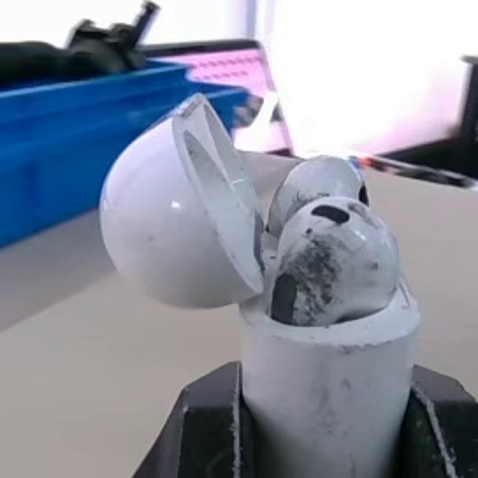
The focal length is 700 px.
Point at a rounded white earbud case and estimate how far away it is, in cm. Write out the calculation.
Position in the image: (325, 304)
Edges: (170, 115), (390, 464)
Size in the image = sqrt((390 - 170)^2 + (464 - 115)^2) = 413 px
Real size ≈ 4.5 cm
Depth = focal length * real size / size in the image = 700 * 4.5 / 413 = 7.6 cm
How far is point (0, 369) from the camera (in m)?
0.284
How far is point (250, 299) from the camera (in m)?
0.075
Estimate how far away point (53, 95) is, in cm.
42.1
